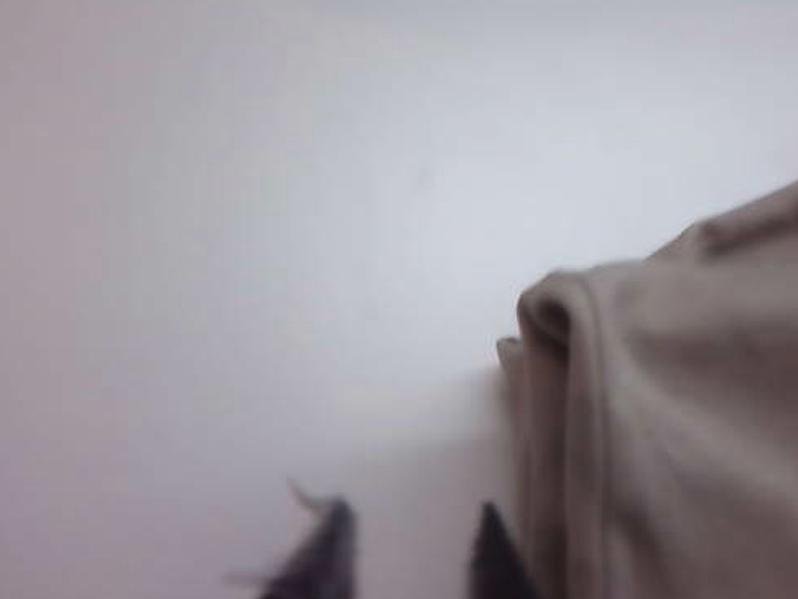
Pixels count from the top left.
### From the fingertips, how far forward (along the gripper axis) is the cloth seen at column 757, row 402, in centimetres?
Around 8.3 centimetres to go.

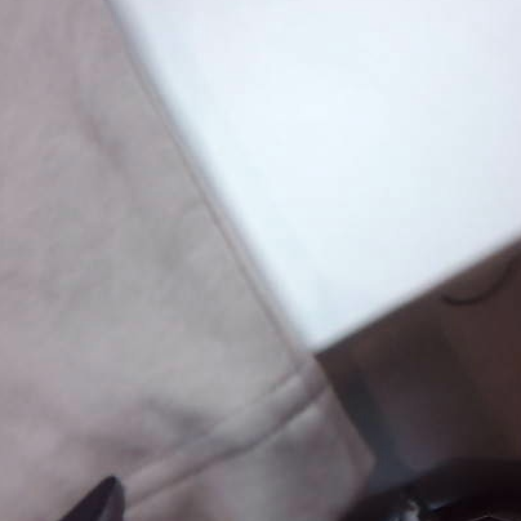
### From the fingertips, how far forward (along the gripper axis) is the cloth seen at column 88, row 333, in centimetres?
Around 3.5 centimetres to go.

